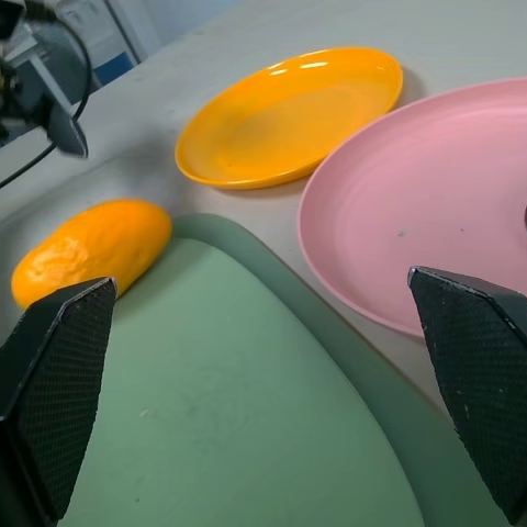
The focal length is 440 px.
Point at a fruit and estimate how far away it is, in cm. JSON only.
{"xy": [115, 238], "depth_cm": 27.2}
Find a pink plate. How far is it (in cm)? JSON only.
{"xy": [430, 187], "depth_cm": 25.0}
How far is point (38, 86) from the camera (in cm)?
31.9
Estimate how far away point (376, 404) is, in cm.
18.0
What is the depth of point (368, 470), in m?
0.163
